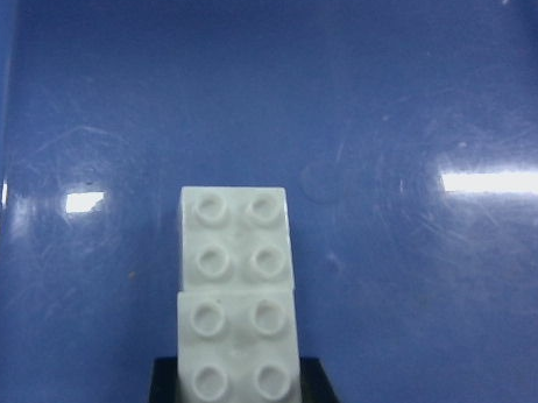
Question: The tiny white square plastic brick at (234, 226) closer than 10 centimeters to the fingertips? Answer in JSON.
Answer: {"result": true}

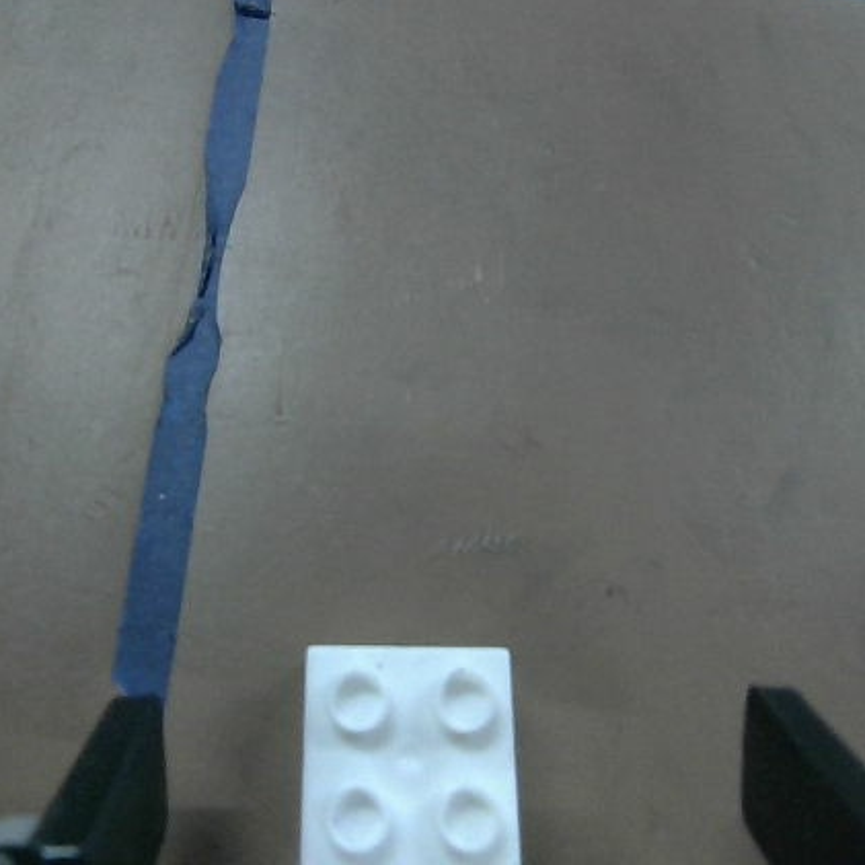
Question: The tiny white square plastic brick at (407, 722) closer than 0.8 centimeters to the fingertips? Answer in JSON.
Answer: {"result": false}

